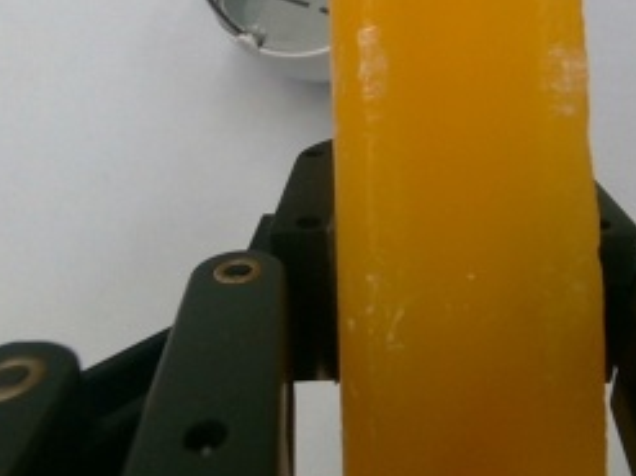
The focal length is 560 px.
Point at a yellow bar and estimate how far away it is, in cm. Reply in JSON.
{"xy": [467, 217], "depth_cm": 7.2}
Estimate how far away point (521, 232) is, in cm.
7.2
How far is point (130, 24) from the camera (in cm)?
27.5
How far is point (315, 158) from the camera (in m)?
0.113
